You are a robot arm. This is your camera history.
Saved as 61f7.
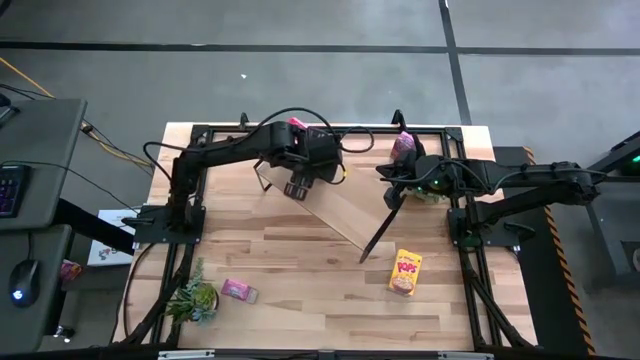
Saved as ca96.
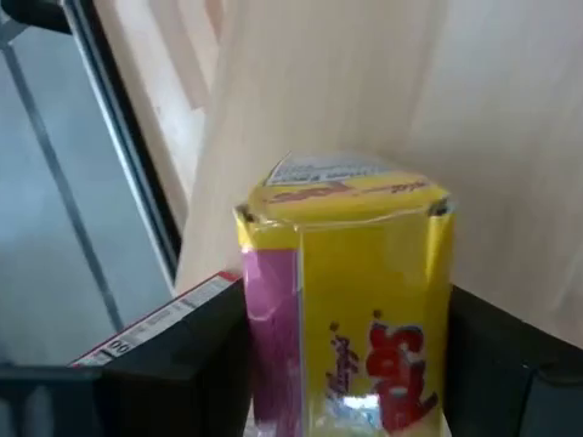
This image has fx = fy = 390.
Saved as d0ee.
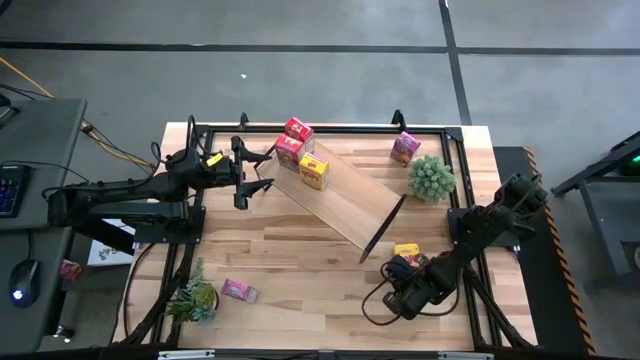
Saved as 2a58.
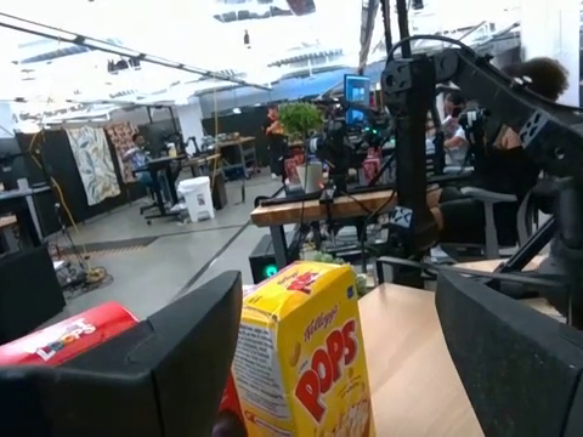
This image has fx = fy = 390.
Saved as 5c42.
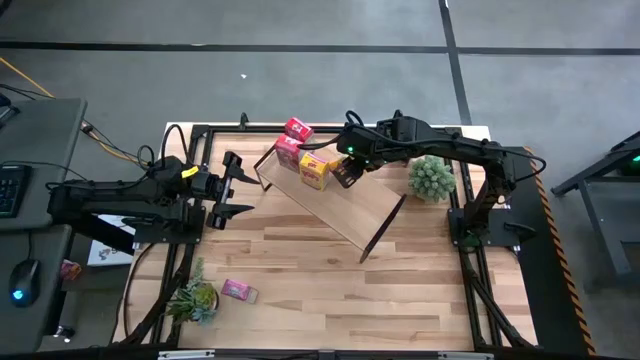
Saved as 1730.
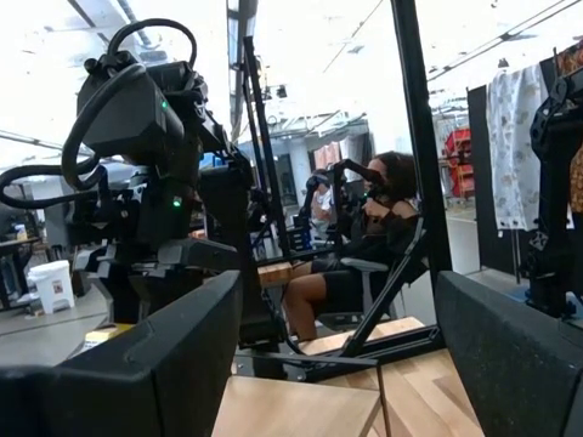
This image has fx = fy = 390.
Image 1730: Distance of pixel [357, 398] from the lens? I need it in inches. ~15.8 inches.
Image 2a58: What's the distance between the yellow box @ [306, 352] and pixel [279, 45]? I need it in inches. ~222.4 inches.
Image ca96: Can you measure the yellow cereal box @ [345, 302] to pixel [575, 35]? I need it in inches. ~5.9 inches.
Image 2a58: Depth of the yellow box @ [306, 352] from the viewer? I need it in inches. ~7.8 inches.
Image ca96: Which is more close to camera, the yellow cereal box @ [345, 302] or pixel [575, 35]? The yellow cereal box @ [345, 302].
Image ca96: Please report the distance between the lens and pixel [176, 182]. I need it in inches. ~16.7 inches.
